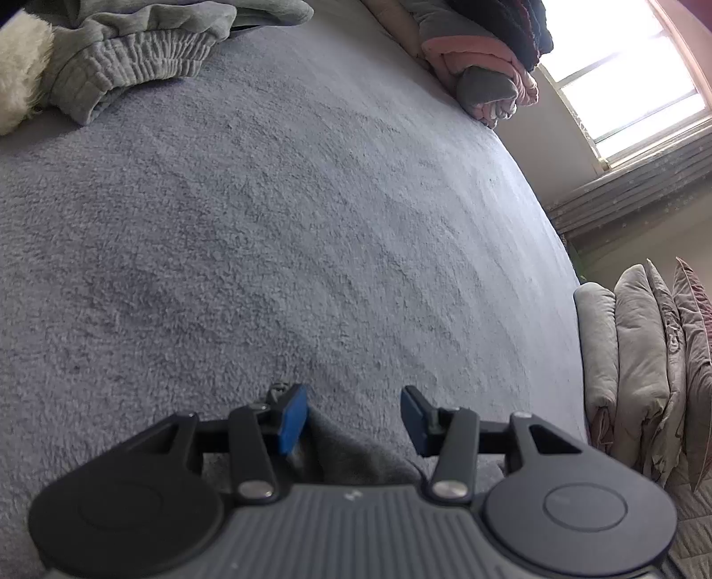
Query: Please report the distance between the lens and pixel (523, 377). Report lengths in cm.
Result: 39.6 centimetres.
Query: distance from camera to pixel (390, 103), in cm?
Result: Maybe 41.7 centimetres.
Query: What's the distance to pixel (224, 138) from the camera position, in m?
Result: The depth is 0.187 metres.
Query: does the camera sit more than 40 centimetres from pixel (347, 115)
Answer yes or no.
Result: no
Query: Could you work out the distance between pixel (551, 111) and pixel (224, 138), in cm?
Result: That's roughly 240.1 centimetres.
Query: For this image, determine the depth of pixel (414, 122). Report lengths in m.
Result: 0.453 metres from the camera.
